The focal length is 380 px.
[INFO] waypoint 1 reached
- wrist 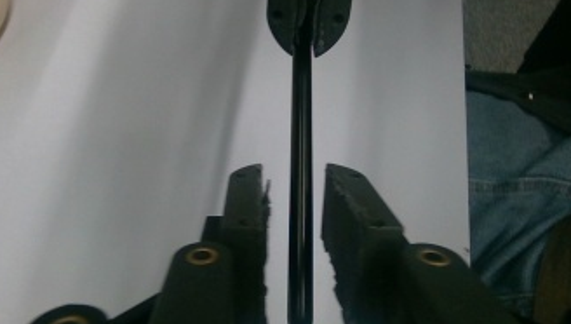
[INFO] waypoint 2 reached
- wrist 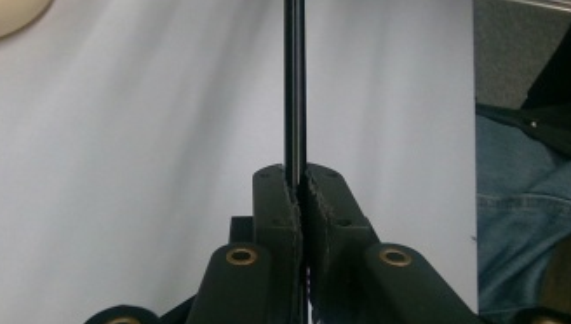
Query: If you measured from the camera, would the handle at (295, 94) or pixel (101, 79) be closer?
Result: The handle at (295, 94).
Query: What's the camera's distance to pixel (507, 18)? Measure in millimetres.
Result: 1221 mm.
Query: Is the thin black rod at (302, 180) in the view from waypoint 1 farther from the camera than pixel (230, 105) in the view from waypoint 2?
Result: No.
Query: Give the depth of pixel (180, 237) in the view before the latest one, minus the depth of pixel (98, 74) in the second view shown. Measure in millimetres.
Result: -38 mm.
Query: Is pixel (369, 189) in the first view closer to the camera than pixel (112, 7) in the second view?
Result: Yes.
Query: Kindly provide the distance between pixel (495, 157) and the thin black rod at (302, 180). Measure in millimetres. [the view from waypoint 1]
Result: 277 mm.
